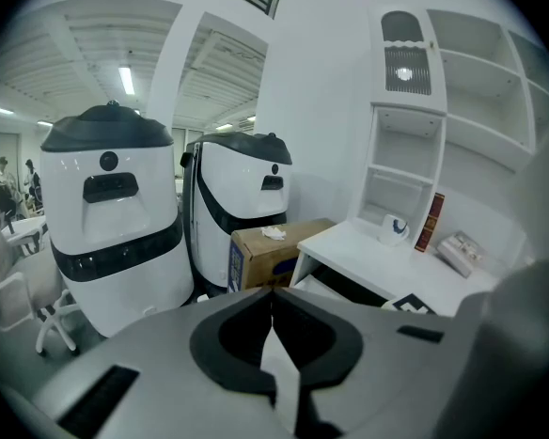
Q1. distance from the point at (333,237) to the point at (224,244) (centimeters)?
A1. I get 50.6 centimeters.

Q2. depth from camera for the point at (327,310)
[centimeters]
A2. 7.0 centimeters.

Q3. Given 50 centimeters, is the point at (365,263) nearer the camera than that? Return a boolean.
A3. True

